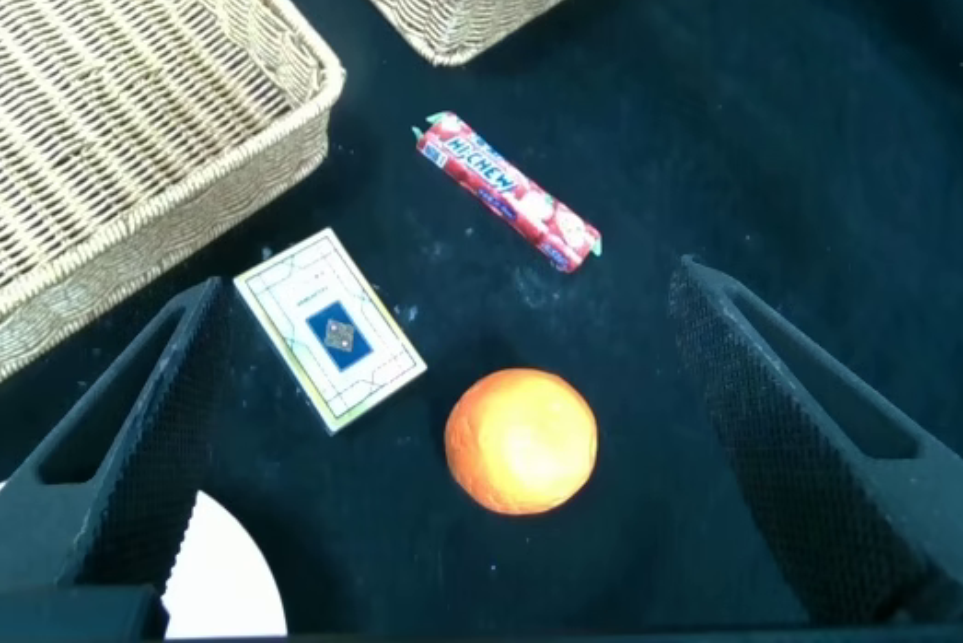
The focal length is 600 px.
* **depth reading for the candy roll:** 363 millimetres
* **width (the candy roll):** 30 millimetres
* **real length of the candy roll:** 125 millimetres
* **distance from the candy roll at (509, 168) to the card box at (328, 327):** 150 millimetres
* **depth at the card box:** 311 millimetres
